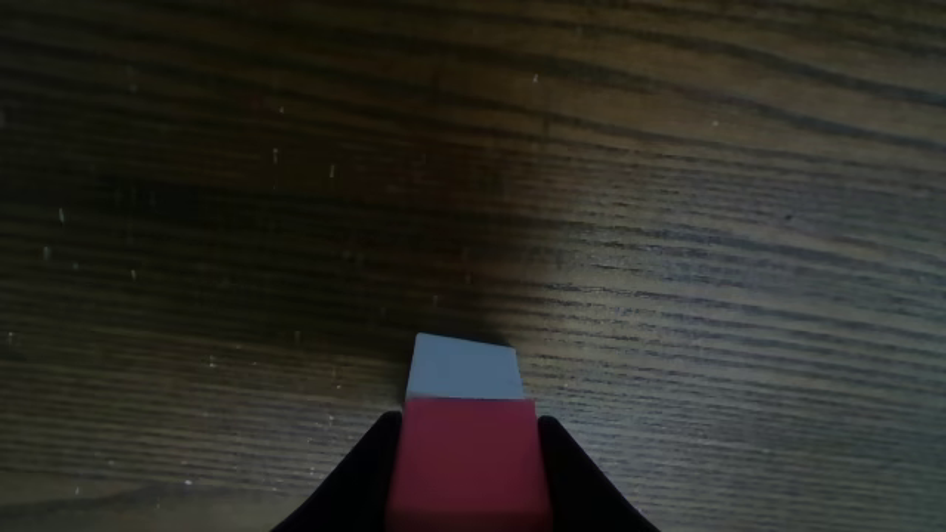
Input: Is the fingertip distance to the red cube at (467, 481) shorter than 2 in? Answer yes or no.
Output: Yes
